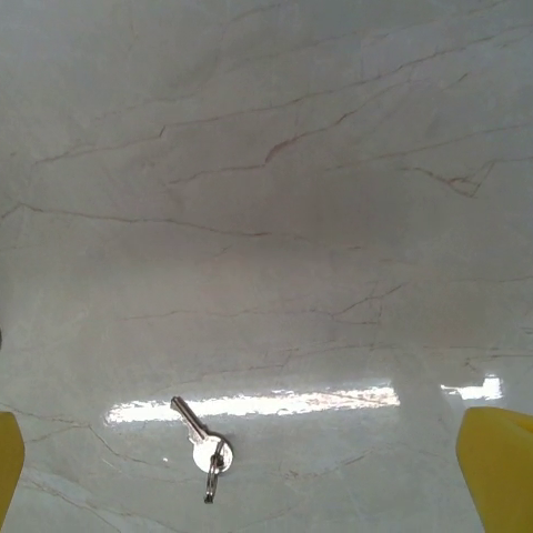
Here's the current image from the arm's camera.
1. In the wrist camera's image, what's the vertical gap between the key near (203, 444) and the gripper's pointing direction? (in cm) Leave out the unit. Positive means down.
5.1
2. Does the key near (203, 444) lie on the left-hand or right-hand side of the gripper?
left
3. How far does the arm still need to advance before the fingertips are even with the key near (203, 444)? (in cm) Leave out the unit.
4.2
